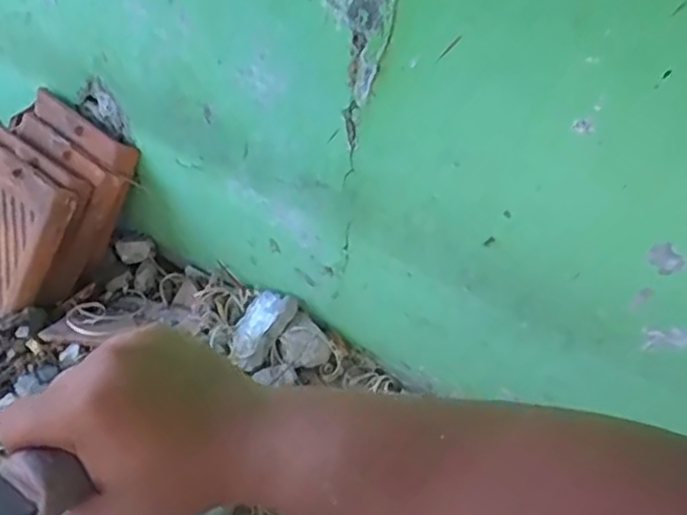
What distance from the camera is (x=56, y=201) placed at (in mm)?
892

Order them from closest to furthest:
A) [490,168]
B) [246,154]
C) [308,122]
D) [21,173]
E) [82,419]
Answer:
[82,419] < [490,168] < [308,122] < [246,154] < [21,173]

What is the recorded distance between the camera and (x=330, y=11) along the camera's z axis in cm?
62.3

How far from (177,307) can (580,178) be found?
1.923 feet

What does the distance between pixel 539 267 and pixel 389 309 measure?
0.202 meters

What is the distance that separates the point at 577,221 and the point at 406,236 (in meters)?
0.180

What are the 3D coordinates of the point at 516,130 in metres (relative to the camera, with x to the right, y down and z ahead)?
(0.150, -0.111, 0.624)

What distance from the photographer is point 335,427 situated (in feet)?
1.034

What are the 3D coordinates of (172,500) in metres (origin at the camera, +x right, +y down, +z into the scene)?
(-0.078, 0.111, 0.318)

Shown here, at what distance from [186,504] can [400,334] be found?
562 mm

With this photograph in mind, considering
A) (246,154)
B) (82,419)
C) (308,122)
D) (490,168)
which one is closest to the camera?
(82,419)

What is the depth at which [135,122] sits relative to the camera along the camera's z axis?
90.2 cm

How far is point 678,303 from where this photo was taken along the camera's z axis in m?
0.637

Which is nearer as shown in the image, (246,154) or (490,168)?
(490,168)

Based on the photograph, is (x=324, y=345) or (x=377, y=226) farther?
(x=324, y=345)

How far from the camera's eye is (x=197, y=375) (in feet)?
1.101

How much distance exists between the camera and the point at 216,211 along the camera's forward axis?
0.924 meters

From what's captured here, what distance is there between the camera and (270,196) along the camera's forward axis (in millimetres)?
839

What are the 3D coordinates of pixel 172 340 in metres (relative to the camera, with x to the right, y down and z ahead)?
(-0.083, 0.040, 0.339)

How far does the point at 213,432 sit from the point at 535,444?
0.479 feet

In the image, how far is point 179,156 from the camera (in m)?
0.891

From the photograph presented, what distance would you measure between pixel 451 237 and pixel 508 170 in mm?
108

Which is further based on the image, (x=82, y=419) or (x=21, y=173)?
(x=21, y=173)
